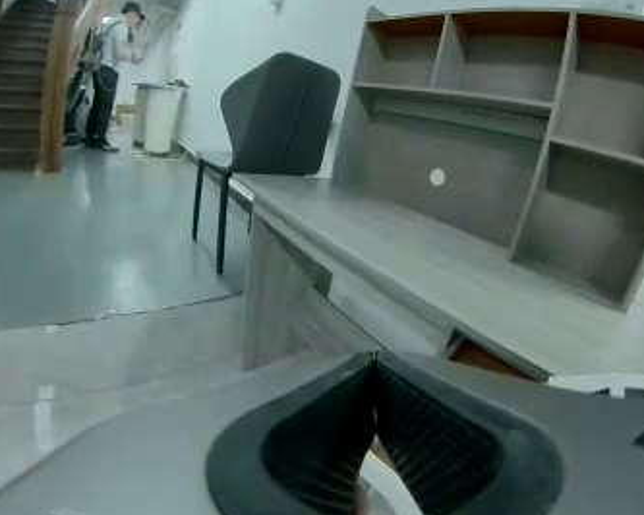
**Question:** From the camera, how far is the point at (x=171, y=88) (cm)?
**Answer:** 268.2cm.

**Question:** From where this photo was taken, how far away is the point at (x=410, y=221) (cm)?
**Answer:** 70.7cm.

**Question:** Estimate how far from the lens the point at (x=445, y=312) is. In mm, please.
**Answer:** 342mm.

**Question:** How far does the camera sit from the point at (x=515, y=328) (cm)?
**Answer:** 32.2cm.

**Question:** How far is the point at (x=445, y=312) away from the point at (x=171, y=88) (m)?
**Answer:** 3.474m.

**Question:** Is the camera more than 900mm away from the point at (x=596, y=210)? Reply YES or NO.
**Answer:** NO.

